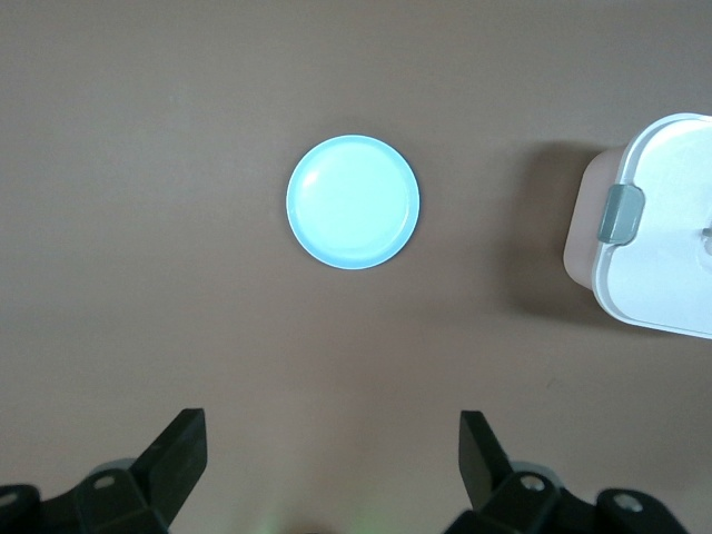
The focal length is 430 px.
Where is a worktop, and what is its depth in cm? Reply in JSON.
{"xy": [168, 335], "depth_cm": 65.5}
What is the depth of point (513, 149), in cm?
61.0
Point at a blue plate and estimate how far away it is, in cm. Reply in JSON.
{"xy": [352, 204], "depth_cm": 61.7}
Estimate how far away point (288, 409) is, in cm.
67.6
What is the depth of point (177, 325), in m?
0.652
